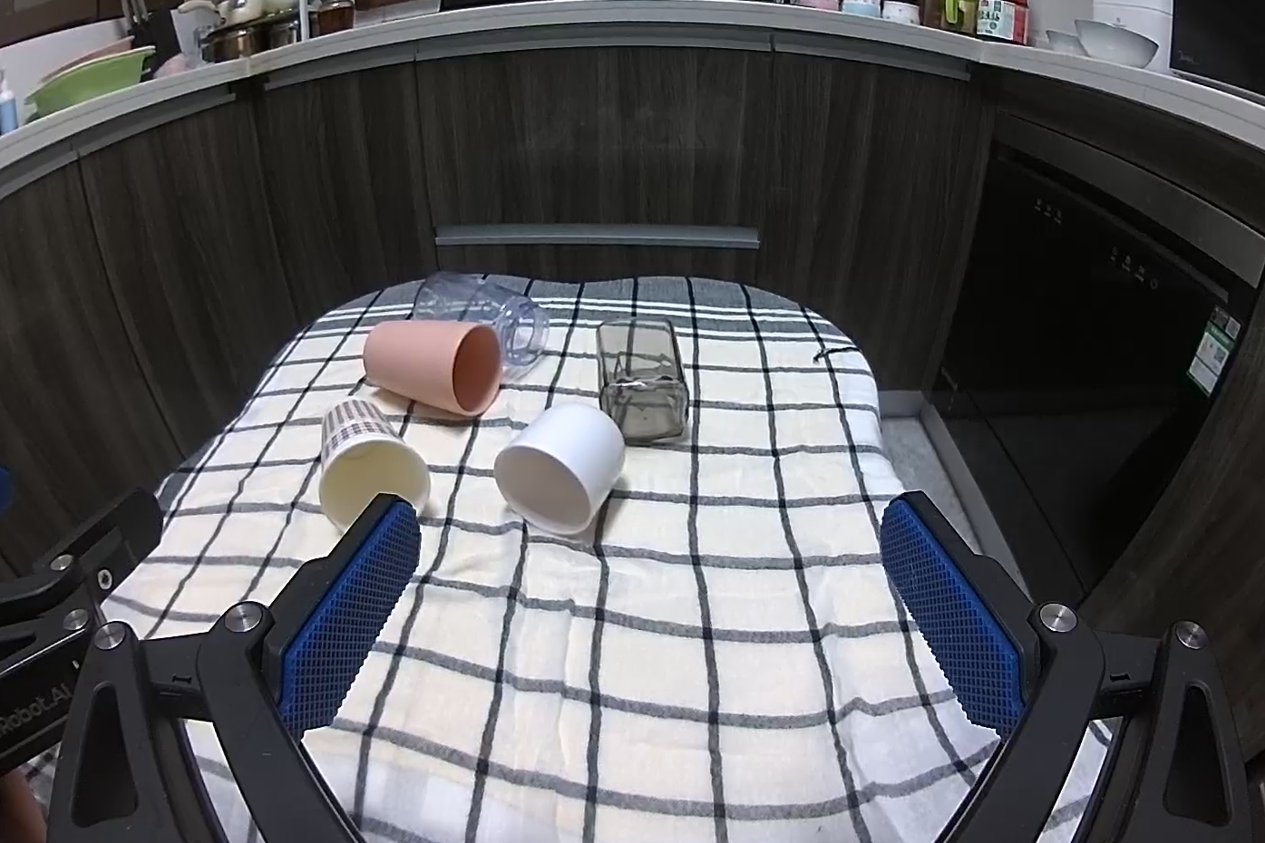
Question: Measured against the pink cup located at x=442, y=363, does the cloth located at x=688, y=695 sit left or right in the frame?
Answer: Right.

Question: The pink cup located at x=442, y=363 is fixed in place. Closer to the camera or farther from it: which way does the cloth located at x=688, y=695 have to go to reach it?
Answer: Farther.

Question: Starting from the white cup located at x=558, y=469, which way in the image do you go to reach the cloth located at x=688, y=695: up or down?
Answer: Down.

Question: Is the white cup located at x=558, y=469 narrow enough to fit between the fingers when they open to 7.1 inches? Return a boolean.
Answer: True

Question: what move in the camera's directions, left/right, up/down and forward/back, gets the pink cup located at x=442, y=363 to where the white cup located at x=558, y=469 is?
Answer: Right by 4.2 inches, down by 2.2 inches, back by 3.9 inches.

